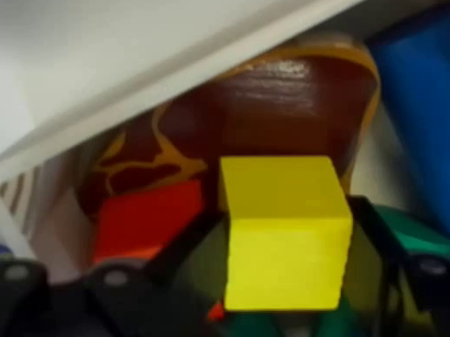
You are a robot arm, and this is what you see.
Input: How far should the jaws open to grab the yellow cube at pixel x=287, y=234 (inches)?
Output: about 1.1 inches
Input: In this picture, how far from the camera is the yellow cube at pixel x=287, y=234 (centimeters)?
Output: about 15.1 centimeters
